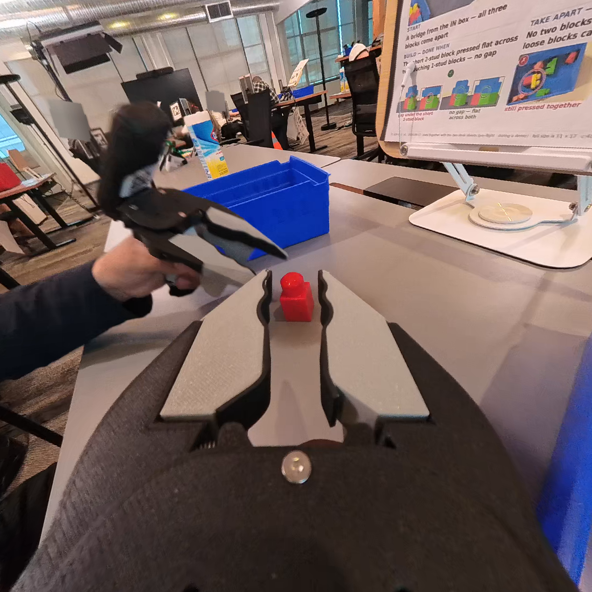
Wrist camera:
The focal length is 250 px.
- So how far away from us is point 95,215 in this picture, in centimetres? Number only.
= 417.9
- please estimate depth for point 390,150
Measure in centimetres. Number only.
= 37.1
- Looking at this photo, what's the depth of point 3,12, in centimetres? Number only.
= 362.2
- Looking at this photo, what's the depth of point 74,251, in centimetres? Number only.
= 303.4
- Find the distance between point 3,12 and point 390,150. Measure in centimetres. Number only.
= 673.6
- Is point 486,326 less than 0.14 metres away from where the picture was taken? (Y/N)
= N
